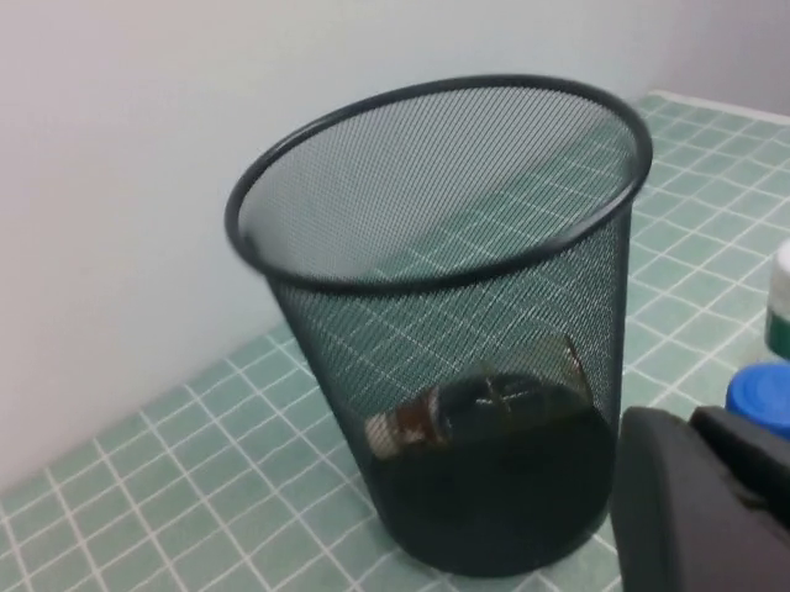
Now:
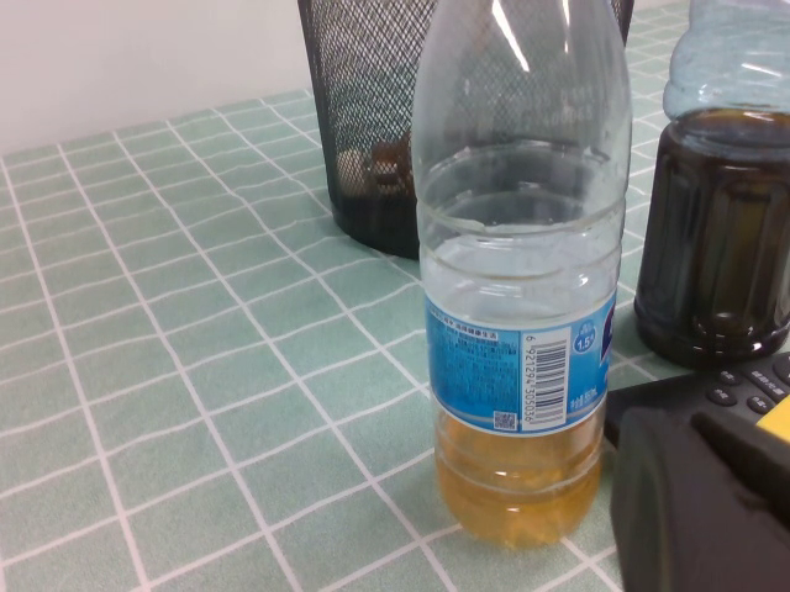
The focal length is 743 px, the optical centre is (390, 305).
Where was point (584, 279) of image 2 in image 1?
out of view
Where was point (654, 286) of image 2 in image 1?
out of view
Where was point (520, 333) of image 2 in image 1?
out of view
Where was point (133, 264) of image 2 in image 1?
out of view
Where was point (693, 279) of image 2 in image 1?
out of view
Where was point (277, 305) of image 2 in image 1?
out of view
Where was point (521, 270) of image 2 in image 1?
out of view
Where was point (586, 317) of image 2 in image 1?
out of view
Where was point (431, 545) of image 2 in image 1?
out of view
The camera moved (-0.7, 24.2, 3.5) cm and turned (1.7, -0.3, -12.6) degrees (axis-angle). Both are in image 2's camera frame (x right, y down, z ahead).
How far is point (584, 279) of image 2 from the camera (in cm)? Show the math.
In image 1: out of view, so can't triangulate
Estimated depth ≈ 21.6 cm
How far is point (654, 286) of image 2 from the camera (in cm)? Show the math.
In image 1: out of view, so can't triangulate
Estimated depth ≈ 35.5 cm
